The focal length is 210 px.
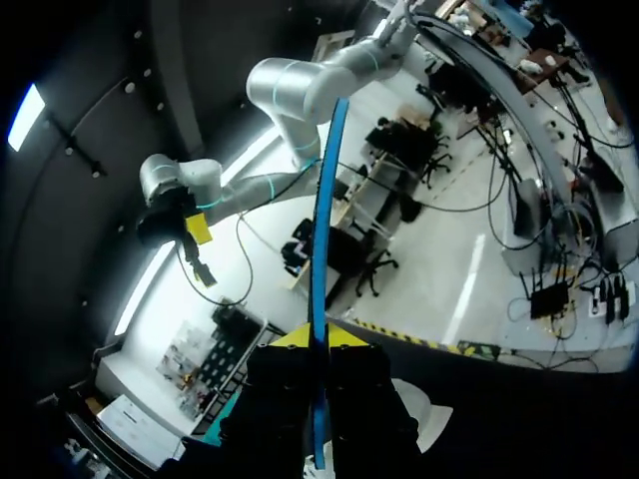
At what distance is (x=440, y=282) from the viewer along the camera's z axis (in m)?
1.40

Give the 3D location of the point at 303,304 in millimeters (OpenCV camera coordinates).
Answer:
(-258, 898, 3066)

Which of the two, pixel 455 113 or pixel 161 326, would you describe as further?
pixel 455 113

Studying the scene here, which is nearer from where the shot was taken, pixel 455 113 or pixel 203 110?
pixel 203 110

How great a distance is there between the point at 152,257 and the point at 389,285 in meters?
2.97

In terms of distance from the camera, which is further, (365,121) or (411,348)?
(365,121)

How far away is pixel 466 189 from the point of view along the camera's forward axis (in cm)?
174.4

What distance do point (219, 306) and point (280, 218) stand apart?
5.396ft

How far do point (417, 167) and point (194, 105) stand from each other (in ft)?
12.22

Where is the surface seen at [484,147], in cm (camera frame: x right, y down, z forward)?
(195.3, -116.2, 173.1)

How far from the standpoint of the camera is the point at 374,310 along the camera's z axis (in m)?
1.99

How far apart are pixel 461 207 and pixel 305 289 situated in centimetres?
229.9

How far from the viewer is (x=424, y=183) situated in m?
2.89

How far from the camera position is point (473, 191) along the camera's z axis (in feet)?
5.29

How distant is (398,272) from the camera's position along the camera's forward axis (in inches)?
81.49

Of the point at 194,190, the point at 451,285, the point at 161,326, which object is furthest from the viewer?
the point at 161,326

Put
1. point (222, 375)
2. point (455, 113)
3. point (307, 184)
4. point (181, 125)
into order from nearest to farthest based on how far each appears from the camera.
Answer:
point (307, 184) < point (181, 125) < point (222, 375) < point (455, 113)

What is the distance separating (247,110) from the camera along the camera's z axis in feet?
9.99

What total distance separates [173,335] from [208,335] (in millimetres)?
878

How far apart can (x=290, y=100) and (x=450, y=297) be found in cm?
144.1

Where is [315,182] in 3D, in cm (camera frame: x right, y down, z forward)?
(-1.8, -21.9, 71.4)

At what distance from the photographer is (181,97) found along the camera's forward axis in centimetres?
141.0

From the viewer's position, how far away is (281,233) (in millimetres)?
3241
